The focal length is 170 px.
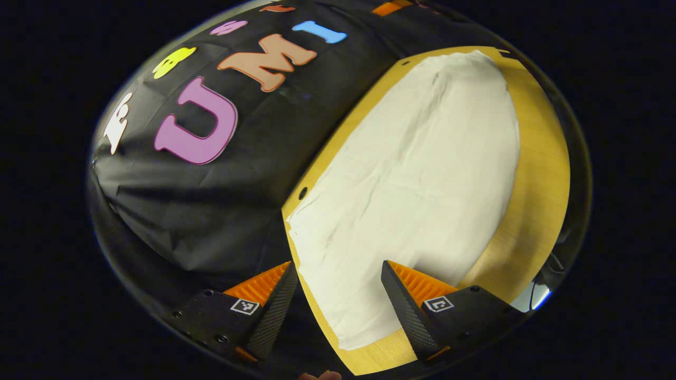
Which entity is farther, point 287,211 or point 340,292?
point 287,211

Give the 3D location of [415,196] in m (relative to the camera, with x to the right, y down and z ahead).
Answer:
(0.110, 0.004, 0.224)

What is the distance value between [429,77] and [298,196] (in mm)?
636

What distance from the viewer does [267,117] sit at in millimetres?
505

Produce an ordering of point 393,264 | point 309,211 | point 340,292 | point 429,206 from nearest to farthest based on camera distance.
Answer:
point 393,264, point 429,206, point 340,292, point 309,211

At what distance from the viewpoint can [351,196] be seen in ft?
1.155

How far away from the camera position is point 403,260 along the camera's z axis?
7.33 inches

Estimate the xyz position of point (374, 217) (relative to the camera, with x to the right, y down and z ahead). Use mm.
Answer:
(58, 45, 268)

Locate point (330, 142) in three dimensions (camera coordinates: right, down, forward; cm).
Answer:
(-3.0, -23.6, 65.6)

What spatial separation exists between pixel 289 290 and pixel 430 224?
176mm

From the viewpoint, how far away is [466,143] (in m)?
0.183

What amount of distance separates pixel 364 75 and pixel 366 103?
0.712 ft

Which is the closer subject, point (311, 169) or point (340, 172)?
point (340, 172)

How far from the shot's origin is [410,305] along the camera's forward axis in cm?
6.9

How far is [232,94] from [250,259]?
0.716 m

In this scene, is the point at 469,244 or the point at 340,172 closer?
the point at 469,244

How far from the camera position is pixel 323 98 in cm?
57.7

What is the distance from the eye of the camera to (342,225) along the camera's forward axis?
1.062 ft

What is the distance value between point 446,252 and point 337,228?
21.6cm

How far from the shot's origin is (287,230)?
0.546 metres

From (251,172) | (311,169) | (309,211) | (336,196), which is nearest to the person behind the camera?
(336,196)

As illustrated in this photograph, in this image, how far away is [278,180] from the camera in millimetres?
632

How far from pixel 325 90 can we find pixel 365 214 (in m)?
0.592
